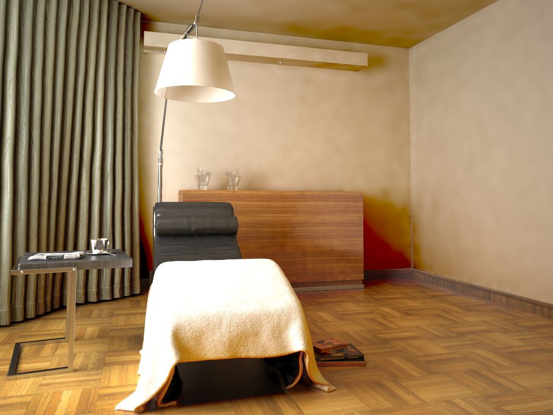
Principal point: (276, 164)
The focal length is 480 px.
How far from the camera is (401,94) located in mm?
5169

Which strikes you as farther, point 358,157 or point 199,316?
point 358,157

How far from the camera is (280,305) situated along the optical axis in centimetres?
208

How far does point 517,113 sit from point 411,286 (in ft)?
6.12

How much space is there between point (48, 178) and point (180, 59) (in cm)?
155

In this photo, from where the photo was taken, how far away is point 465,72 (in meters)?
4.32

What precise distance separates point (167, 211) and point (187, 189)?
64cm

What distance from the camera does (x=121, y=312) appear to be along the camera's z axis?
11.4 feet

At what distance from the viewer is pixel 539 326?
10.3 feet

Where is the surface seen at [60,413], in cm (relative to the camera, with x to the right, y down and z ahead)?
(-83, 96, 184)

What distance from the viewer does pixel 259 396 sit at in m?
2.01

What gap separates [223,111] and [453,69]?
7.25ft

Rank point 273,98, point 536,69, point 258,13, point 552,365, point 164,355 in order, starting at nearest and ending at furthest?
1. point 164,355
2. point 552,365
3. point 536,69
4. point 258,13
5. point 273,98

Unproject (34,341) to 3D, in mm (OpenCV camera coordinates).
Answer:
(-1357, 994, 2678)

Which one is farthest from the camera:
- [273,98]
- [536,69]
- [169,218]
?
[273,98]

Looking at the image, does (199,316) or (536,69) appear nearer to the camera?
(199,316)

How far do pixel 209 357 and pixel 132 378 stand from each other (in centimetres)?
54

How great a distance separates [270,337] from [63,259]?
3.73ft

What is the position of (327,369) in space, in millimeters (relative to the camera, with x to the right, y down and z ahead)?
(248, 999, 2321)

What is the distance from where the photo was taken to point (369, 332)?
117 inches

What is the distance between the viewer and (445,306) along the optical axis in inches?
146

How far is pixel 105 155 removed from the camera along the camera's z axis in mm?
3875
